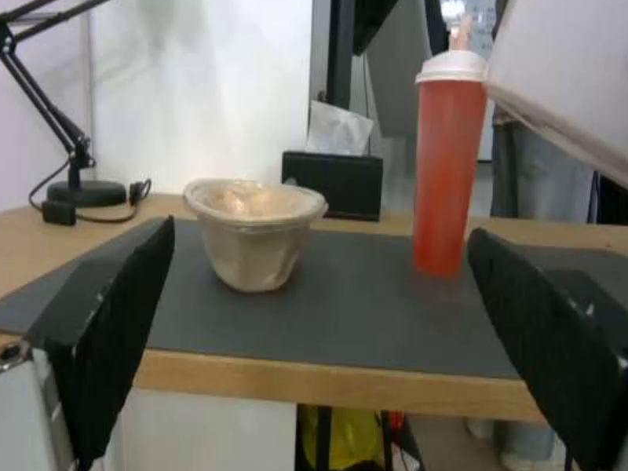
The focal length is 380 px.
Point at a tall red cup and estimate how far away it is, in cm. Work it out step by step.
Location: (448, 169)
Edges: (416, 145), (479, 146)
Size in the image = √((479 - 416)² + (146 - 145)²) = 63 px
True size ≈ 6.9 cm
Depth = focal length · true size / size in the image = 380 · 6.9 / 63 = 41.6 cm
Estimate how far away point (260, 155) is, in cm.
90.8
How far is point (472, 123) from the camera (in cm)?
41.8
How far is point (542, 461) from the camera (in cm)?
135.1
